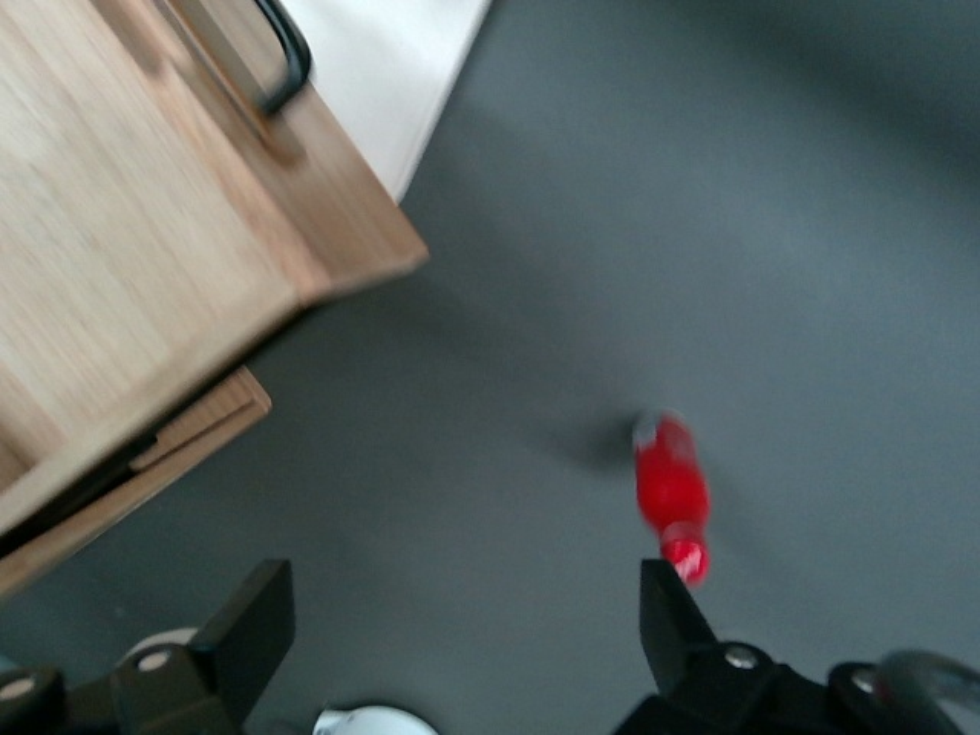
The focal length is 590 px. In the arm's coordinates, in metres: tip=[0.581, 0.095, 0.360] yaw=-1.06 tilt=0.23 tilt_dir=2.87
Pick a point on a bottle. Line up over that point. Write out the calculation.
Bottle: pixel (671, 489)
Going straight down, the gripper lands at: (557, 306)
Offset right in the picture ≈ 0.088 m
Offset up in the picture ≈ -0.104 m
Picture right, in the arm's axes = (cos(yaw), sin(yaw)) = (cos(-1.06), sin(-1.06)) = (0.489, -0.872)
Picture up, in the arm's axes = (-sin(yaw), cos(yaw)) = (0.872, 0.489)
Move = offset right × picture right + offset up × picture up = 0.088 × (0.489, -0.872) + (-0.104) × (0.872, 0.489) = (-0.048, -0.128) m
Target = tip + move = (0.581, 0.095) + (-0.048, -0.128) = (0.533, -0.033) m
Distance to move = √((-0.048)² + (-0.128)²) = 0.137 m
Lined up before the move (within 0.02 m)? 0.137 ≥ 0.02, so no
